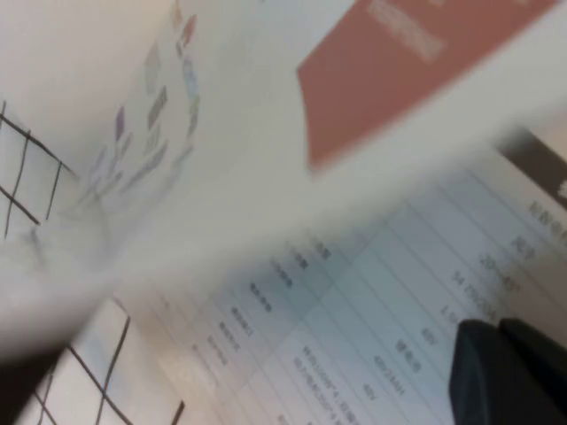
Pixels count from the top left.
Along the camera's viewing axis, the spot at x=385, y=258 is 14.6 cm out.
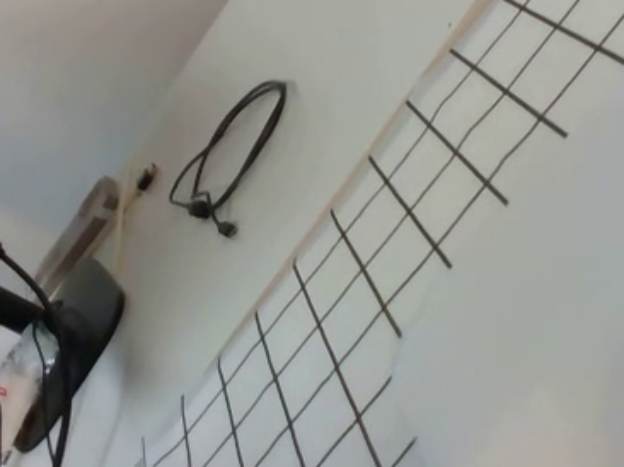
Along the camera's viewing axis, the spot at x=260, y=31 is 107.2 cm out.
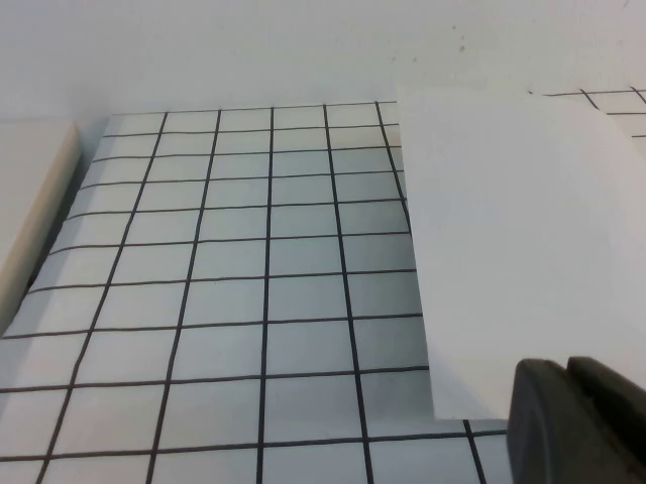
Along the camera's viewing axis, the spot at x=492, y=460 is 27.8 cm out.
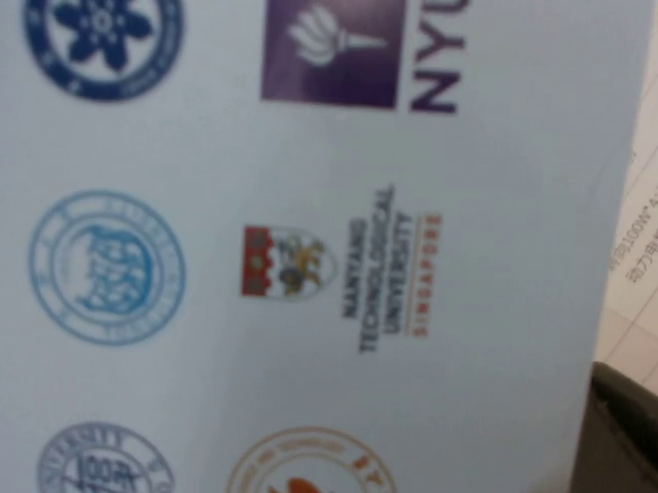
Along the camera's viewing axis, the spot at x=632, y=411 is 9.0 cm out.
